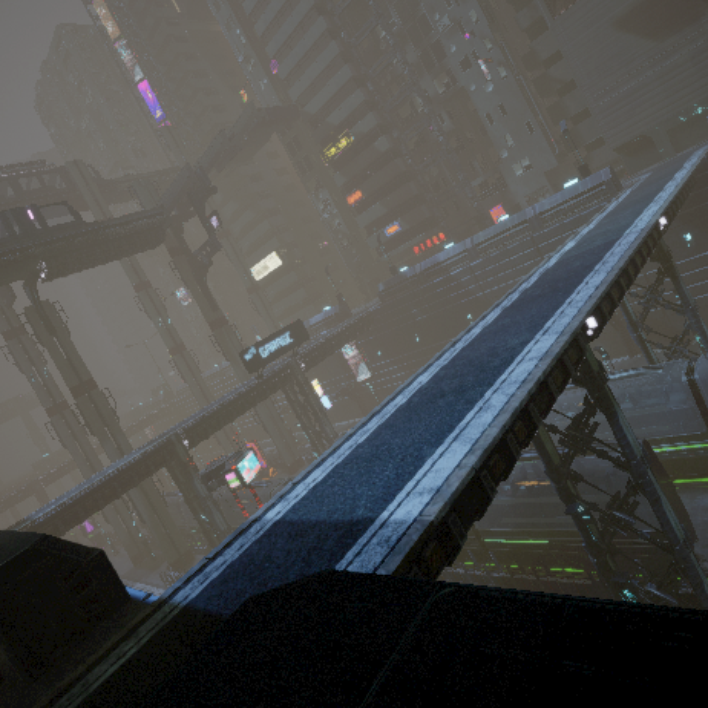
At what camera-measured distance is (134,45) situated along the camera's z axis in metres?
72.0

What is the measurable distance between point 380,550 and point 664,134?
161 feet

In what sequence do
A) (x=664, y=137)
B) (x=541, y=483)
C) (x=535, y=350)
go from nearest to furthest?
(x=535, y=350) → (x=541, y=483) → (x=664, y=137)

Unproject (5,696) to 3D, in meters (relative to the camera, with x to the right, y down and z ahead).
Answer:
(-5.96, 5.85, 8.05)

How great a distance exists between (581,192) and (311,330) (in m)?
34.0

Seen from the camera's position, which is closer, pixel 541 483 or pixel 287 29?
pixel 541 483

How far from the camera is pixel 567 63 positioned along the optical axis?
44.5 meters

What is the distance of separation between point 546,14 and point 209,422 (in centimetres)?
4568

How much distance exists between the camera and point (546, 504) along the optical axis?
2523 centimetres

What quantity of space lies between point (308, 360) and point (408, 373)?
44.3 ft

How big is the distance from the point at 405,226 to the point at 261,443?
4078 cm

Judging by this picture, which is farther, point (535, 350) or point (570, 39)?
point (570, 39)

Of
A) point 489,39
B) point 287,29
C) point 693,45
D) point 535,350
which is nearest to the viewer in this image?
point 535,350

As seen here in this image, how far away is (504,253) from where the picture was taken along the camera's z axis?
143ft

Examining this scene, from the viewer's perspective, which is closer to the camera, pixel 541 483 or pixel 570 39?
pixel 541 483

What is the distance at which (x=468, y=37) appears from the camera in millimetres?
49299

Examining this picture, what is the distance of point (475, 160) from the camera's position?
55.5 m

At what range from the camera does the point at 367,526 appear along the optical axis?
7700mm

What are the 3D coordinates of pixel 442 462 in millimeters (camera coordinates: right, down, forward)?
(1457, 1826, 8592)

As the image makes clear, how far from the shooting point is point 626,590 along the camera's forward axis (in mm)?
18106

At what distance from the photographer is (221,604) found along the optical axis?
7.53 meters

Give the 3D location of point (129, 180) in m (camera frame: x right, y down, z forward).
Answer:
(-30.22, -23.35, 62.40)

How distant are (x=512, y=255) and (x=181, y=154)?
49.9m
